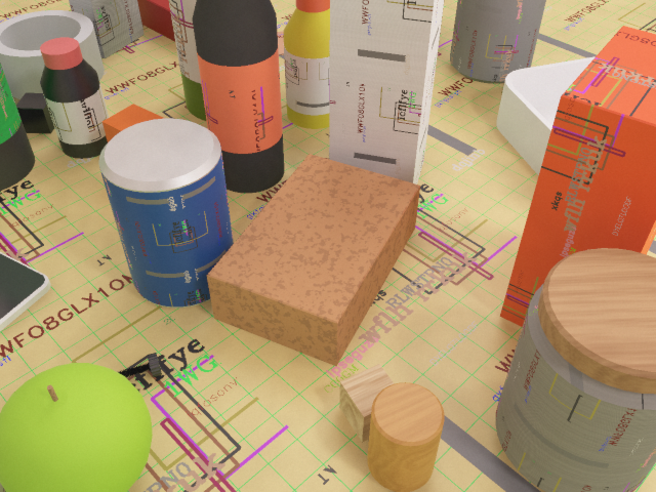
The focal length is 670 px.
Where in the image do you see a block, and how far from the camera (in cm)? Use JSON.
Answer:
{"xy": [35, 114], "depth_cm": 59.7}

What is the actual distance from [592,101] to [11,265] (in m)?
0.396

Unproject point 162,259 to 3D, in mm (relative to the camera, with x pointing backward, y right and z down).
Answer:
(-422, -105, 9)

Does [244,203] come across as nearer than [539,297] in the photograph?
No

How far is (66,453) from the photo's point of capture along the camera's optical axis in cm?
31.0

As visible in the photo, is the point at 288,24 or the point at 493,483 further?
the point at 288,24

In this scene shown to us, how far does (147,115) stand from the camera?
54.0 centimetres

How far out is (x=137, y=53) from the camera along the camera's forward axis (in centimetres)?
72.3

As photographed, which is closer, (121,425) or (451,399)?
(121,425)

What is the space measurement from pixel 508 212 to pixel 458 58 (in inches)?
8.63

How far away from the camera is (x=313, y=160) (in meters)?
0.510

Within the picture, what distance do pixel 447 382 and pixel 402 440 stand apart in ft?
0.311

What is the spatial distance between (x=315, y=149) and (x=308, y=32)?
0.100m

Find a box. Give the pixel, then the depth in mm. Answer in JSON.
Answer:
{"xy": [316, 257], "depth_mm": 433}

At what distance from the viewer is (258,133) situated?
1.685 feet

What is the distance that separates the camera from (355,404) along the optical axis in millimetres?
373

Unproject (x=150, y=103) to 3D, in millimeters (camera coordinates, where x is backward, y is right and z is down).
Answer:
(-651, -174, -140)

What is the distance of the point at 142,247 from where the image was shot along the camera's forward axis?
418mm

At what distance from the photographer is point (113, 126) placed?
529 millimetres

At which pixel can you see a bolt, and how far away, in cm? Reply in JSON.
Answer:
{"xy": [146, 367], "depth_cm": 41.3}
